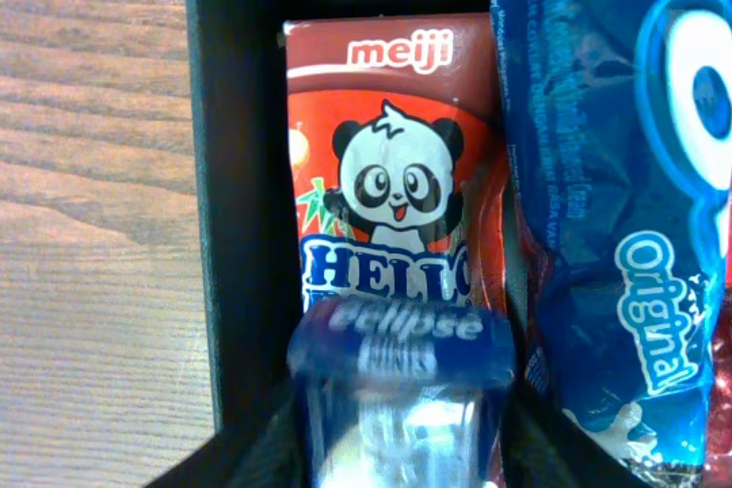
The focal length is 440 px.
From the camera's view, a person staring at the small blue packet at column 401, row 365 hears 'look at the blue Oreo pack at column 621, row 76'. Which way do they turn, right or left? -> right
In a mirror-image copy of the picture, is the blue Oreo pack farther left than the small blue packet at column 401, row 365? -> yes
